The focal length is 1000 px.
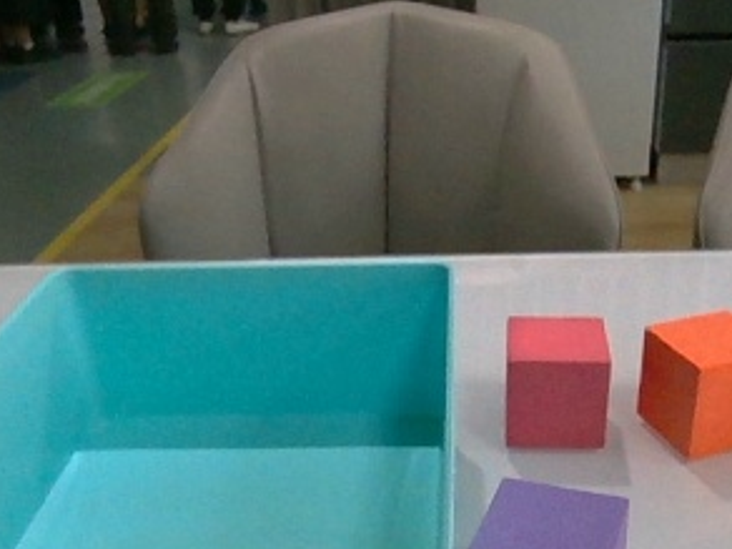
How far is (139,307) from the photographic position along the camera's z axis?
2.016 ft

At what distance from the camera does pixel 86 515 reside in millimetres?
548

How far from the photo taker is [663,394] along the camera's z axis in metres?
0.574

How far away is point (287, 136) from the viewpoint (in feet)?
3.786

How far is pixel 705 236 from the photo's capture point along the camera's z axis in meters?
0.954

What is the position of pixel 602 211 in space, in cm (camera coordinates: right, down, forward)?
(22.5, -5.8, 95.1)

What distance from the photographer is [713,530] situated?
503 mm

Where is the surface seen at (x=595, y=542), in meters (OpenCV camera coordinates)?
(0.094, 0.110, 0.396)

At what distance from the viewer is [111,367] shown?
63.1cm

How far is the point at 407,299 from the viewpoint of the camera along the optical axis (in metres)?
0.597

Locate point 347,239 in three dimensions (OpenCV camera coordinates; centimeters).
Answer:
(-2.0, -3.7, 115.9)

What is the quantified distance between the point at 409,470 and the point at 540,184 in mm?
490

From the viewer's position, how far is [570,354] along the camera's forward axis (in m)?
0.561

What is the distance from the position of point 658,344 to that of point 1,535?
1.224ft

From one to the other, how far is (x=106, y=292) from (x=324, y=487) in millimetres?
178
